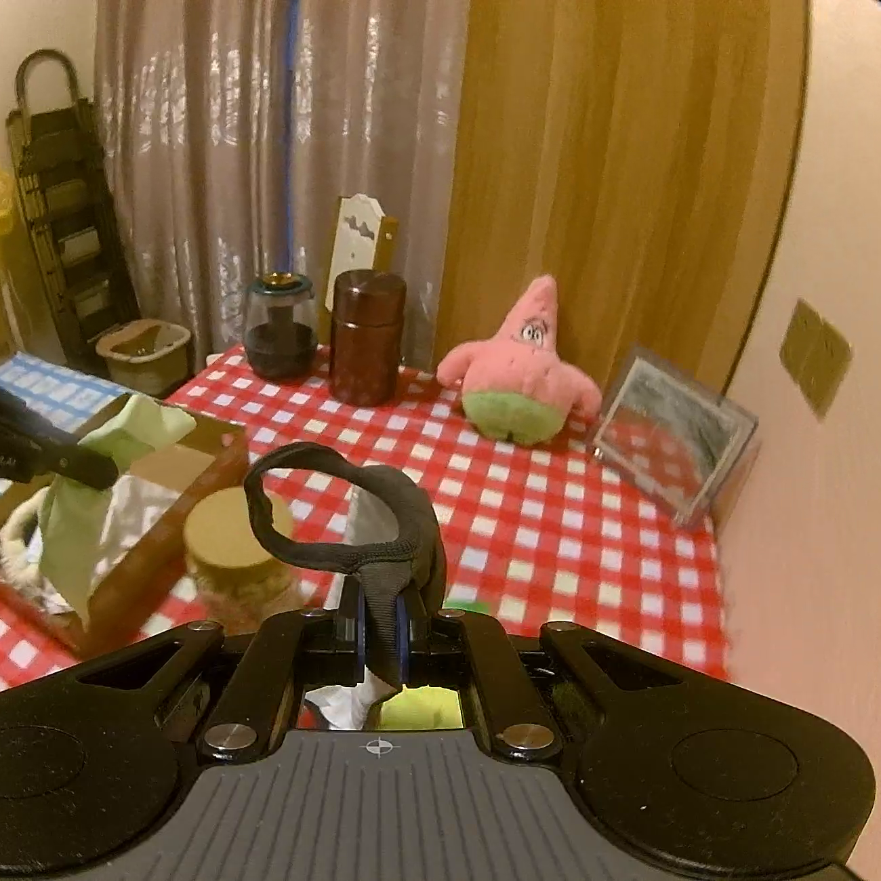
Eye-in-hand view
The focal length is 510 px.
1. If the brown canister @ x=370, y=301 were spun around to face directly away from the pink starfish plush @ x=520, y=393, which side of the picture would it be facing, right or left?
Left.
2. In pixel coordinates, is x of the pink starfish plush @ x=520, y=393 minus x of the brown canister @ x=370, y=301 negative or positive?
Positive.
